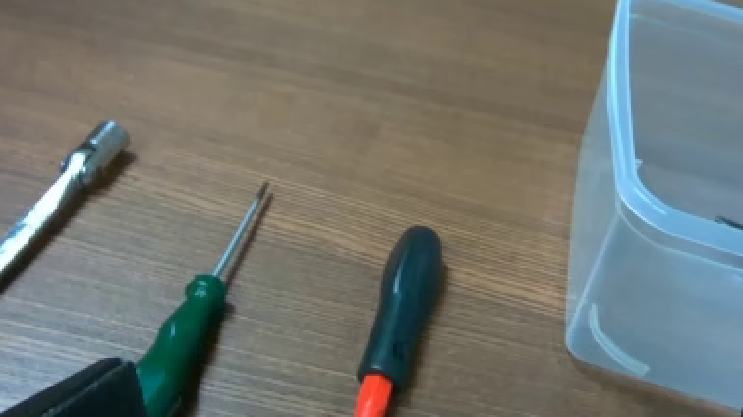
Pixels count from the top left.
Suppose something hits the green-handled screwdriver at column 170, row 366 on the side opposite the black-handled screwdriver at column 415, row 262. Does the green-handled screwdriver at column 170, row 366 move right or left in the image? Right
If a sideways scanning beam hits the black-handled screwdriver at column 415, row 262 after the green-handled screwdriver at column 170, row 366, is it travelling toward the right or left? Right
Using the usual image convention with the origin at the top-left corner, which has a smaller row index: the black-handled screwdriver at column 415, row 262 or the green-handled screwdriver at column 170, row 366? The black-handled screwdriver
